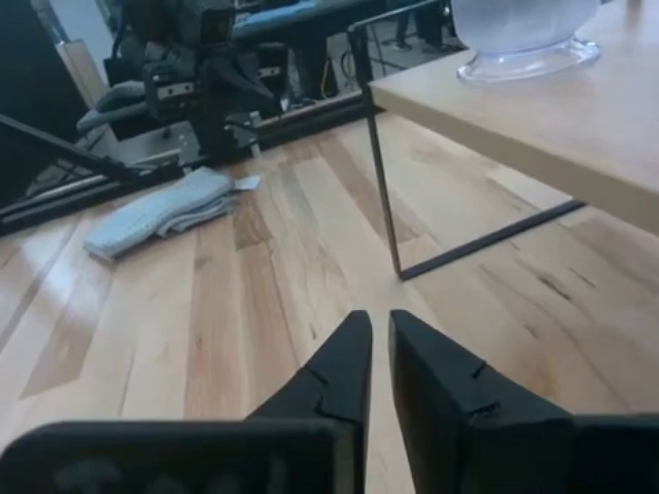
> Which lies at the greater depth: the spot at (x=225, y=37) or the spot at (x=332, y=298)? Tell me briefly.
The spot at (x=225, y=37) sits farther back.
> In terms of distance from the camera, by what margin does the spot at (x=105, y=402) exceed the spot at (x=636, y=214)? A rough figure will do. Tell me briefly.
20cm farther.
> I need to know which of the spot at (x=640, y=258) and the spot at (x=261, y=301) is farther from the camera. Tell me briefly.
The farther one is the spot at (x=261, y=301).
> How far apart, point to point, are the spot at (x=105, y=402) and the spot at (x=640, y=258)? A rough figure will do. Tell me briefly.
Straight line: 38cm.
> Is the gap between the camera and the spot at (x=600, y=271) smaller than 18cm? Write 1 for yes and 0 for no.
0
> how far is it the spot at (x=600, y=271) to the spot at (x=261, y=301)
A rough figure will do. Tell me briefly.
Best guess: 25cm.
